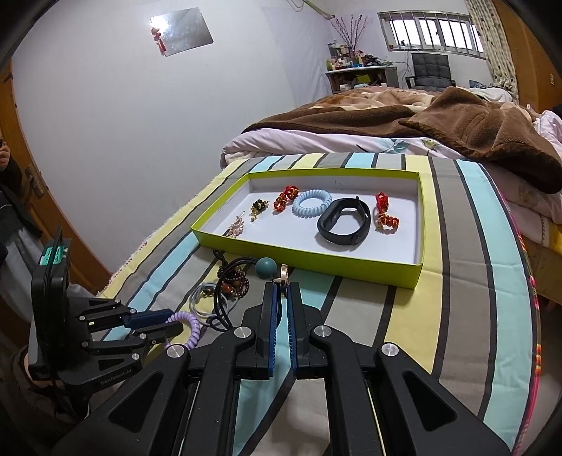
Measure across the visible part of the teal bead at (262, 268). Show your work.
Physical size ≈ 1.4 cm
Opposite edges: (254, 268), (277, 268)
Size in the image = 277 − 254 = 23 px
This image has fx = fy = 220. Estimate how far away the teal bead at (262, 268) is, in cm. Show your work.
Depth = focal length × physical size / size in the image = 220 × 1.4 / 23 = 13.4 cm
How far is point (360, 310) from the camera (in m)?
0.16
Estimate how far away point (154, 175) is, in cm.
114.3
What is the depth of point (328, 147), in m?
0.57
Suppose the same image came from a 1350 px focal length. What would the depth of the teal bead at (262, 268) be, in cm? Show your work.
Depth = focal length × physical size / size in the image = 1350 × 1.4 / 23 = 82.2 cm
